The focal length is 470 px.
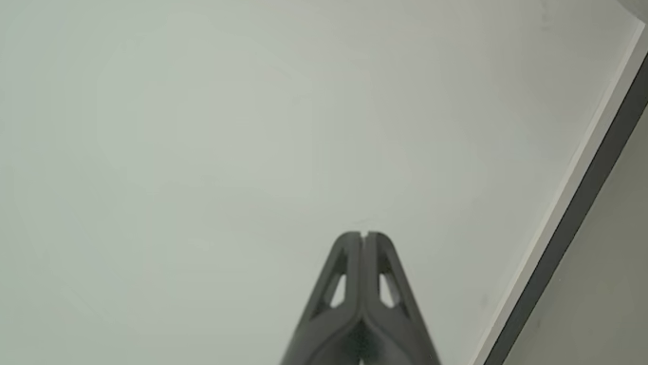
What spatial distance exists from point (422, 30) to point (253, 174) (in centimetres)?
31.3

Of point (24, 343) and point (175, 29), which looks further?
point (24, 343)

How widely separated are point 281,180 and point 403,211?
198 millimetres

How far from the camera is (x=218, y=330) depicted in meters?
0.854

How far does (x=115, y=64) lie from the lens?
25.01 inches

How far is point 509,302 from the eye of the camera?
0.803 meters

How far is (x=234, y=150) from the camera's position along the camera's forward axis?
27.14 inches

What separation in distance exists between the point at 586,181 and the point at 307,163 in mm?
433

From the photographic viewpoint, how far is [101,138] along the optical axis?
683 mm

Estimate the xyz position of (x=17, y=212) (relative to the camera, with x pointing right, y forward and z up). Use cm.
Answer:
(-46.7, 74.0, -4.7)

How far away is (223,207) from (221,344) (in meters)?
0.300

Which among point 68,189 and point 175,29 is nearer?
point 175,29

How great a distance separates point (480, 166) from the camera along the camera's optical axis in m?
0.693

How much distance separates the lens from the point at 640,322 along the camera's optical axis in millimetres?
578

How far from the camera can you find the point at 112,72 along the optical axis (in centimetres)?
64.1

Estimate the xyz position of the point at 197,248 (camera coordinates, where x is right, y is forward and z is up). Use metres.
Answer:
(-0.206, 0.769, -0.108)

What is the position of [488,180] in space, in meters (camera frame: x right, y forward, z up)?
(0.254, 0.704, 0.004)

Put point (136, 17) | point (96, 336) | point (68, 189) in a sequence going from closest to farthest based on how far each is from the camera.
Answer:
point (136, 17) < point (68, 189) < point (96, 336)

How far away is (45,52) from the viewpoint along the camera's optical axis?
0.630m

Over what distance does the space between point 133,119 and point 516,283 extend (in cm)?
66.8

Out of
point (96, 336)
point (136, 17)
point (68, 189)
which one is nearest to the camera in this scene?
point (136, 17)

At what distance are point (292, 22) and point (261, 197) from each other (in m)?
0.259

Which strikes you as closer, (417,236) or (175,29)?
(175,29)
